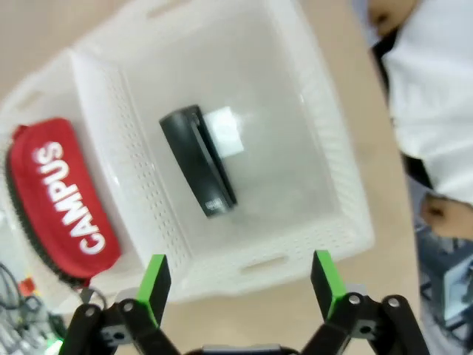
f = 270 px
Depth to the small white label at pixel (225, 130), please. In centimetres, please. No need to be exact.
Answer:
29 cm
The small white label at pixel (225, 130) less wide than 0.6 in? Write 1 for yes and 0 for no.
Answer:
0
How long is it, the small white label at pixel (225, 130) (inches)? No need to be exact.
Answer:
2 in
